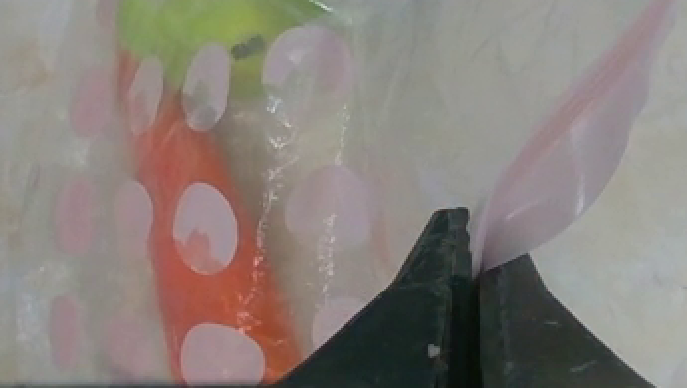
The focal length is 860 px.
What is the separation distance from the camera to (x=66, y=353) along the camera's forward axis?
0.359 m

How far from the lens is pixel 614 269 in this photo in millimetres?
339

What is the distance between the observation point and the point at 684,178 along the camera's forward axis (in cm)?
33.8

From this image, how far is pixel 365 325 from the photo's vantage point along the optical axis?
98 millimetres

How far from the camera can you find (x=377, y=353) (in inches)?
3.53

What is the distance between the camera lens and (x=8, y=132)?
1.229 feet

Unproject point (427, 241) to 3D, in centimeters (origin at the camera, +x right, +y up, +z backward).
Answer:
(1.3, -0.7, -13.1)

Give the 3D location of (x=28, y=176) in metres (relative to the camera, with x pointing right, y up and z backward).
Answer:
(-0.126, 0.008, -0.372)

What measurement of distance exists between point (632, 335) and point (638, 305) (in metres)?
0.012

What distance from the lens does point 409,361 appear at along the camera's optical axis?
0.088m

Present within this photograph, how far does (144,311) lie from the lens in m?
0.341

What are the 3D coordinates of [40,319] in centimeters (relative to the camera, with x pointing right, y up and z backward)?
(-11.7, -4.9, -36.5)

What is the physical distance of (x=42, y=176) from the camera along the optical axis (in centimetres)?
37.1
